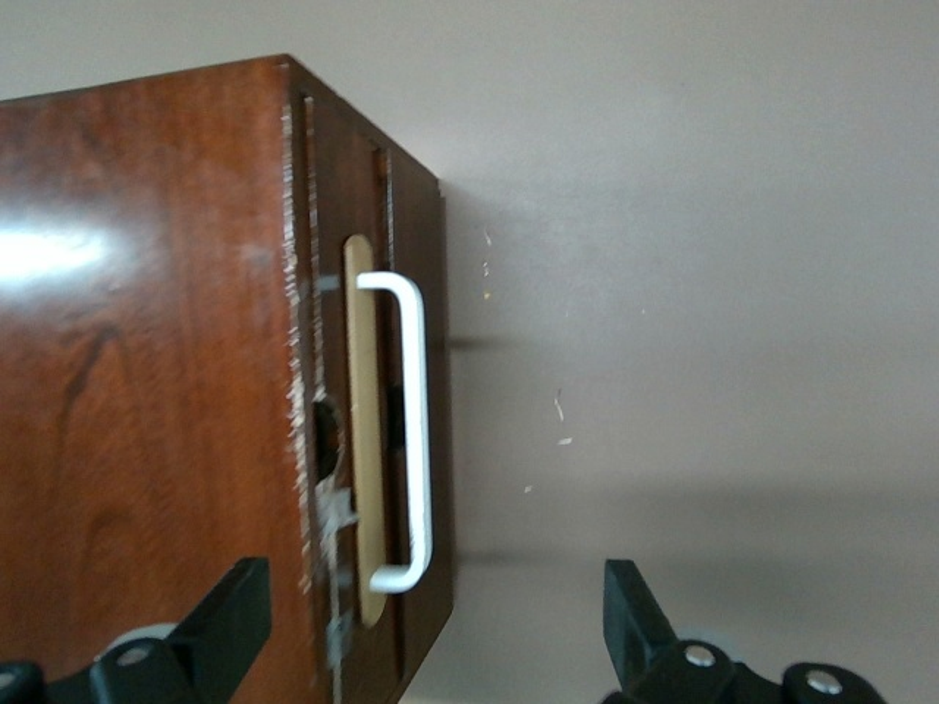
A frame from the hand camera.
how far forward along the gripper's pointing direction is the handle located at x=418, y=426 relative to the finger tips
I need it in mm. 124
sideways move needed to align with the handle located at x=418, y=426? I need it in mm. left 18
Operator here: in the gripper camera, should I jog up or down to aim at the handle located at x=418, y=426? up
